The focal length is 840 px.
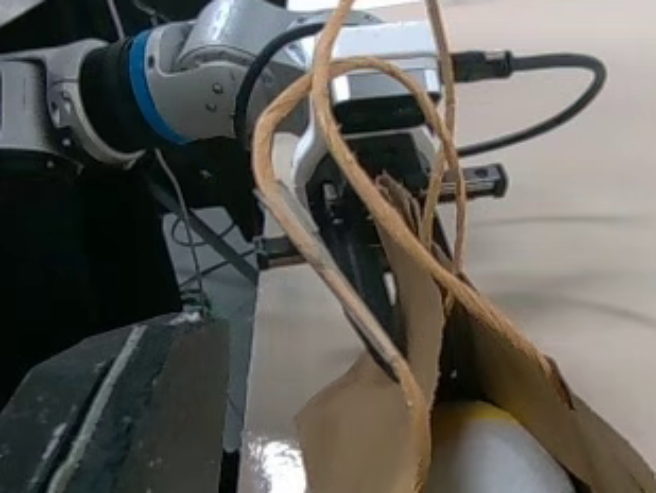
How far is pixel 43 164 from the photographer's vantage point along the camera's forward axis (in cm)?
46.7

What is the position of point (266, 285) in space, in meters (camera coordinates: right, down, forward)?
(-0.032, 0.022, 0.463)

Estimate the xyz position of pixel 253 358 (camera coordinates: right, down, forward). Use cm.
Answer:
(-3.5, 5.5, 41.8)

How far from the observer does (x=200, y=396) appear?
0.090 m

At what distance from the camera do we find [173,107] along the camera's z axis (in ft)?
1.391

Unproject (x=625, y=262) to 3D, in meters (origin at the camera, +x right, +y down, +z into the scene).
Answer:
(0.151, 0.008, 0.413)

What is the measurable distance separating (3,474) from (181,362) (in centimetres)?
2.2

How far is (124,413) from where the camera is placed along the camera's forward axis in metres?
0.072

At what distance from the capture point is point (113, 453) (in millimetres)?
68

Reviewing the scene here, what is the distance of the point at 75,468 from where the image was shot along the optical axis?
66 millimetres

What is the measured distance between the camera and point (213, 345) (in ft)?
0.327

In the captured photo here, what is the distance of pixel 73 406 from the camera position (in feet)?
0.236

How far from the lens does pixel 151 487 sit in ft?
0.242

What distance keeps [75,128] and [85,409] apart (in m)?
0.408
